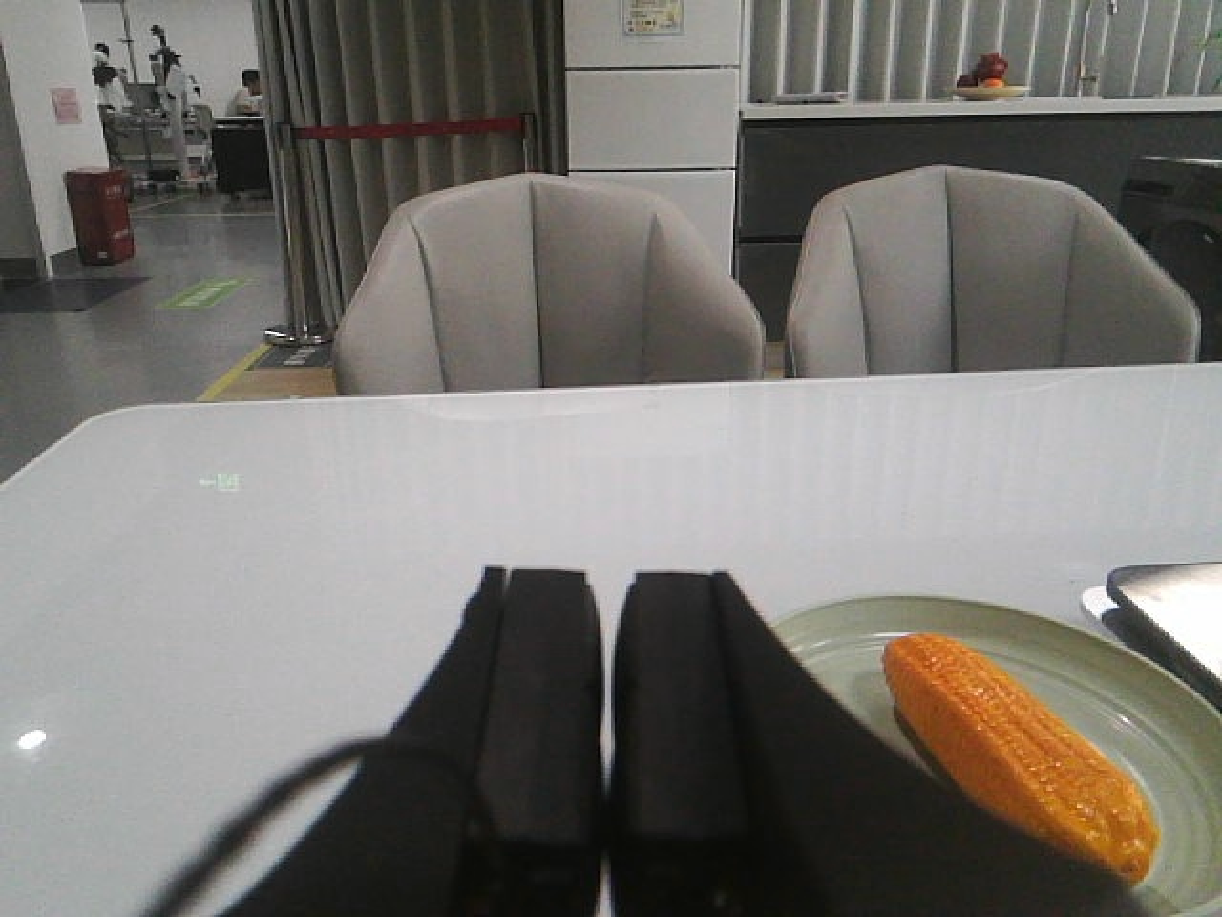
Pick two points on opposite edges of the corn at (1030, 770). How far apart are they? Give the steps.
Actual size: about 12.4 cm
Opposite edges: (886, 649), (1148, 869)
Size in pixels = sqrt((1148 - 886)^2 + (869 - 649)^2) = 342 px
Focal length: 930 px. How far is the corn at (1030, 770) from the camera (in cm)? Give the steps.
Distance from the camera = focal length * actual size / size in pixels = 930 * 12.4 / 342 = 33.7 cm
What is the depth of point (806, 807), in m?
0.068
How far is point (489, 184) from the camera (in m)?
1.162
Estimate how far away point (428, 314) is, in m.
1.092
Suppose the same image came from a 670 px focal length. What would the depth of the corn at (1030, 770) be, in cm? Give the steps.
Distance from the camera = focal length * actual size / size in pixels = 670 * 12.4 / 342 = 24.3 cm
